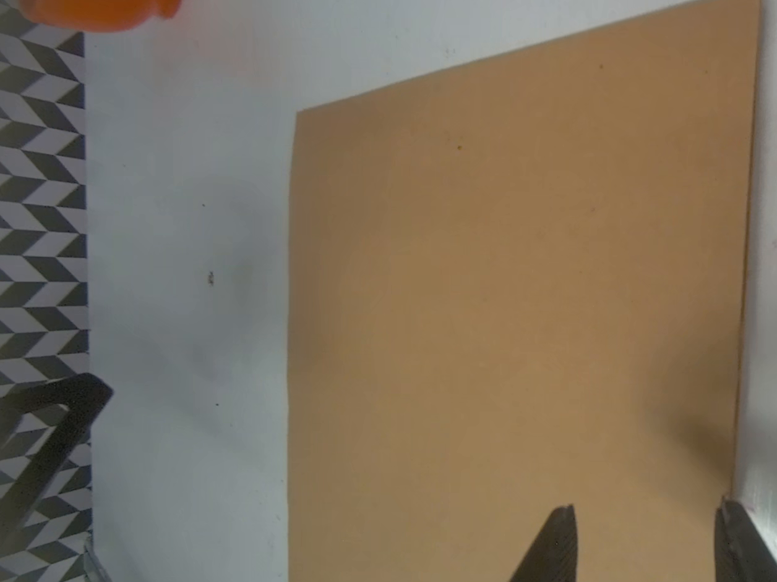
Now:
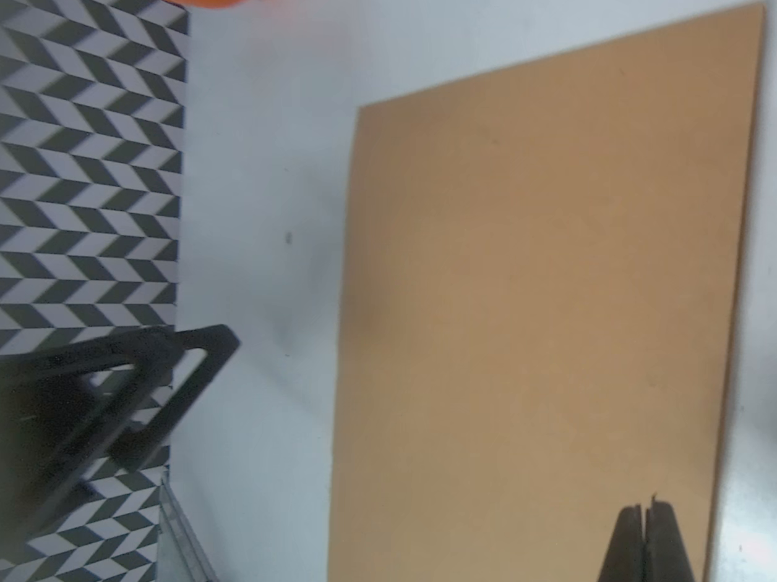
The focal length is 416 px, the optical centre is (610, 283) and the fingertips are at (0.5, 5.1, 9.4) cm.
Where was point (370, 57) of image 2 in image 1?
[296, 68]
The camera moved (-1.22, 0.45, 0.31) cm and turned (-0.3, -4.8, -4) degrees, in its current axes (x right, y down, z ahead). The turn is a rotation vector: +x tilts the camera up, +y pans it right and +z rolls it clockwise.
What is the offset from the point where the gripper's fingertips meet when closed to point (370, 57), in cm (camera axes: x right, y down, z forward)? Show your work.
Match in image 1: (296, 68)
Lens distortion: small
With the camera's turn undone = (296, 68) rotated by (0.3, 4.8, 4) degrees = (361, 58)
Parallax in x = 361 - 370 = -9 px, too small to triangulate
Depth ~ 23.7 cm
Right of the camera ~ -13.7 cm
Down from the camera ~ -12.1 cm
From the fingertips = (right, down, depth) - fingertips = (-13.7, -12.1, 23.7) - (0.5, 5.1, 9.4) = (-14.2, -17.2, 14.3) cm
Between the fingers? no
